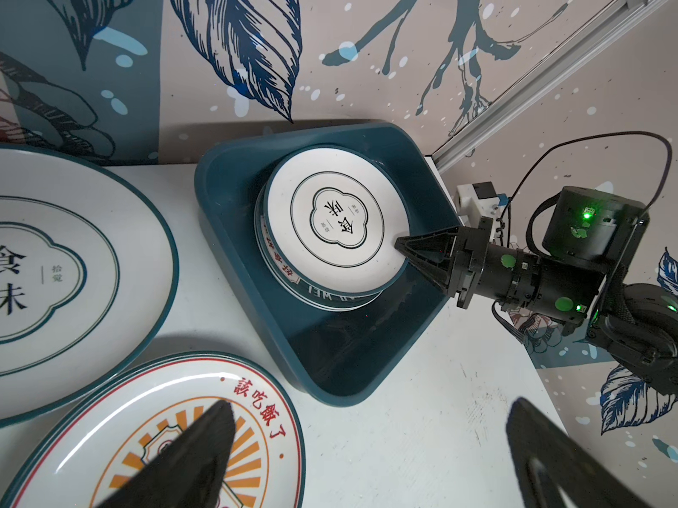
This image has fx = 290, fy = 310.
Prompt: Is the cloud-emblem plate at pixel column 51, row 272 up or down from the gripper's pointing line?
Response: down

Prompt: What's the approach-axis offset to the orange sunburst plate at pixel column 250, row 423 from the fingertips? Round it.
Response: 10 cm

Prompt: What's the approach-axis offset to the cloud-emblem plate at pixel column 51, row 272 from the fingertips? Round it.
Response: 12 cm

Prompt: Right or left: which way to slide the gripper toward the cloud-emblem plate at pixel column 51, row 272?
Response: left

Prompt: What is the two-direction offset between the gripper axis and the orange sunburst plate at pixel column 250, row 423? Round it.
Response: 10 cm to the left; 15 cm down

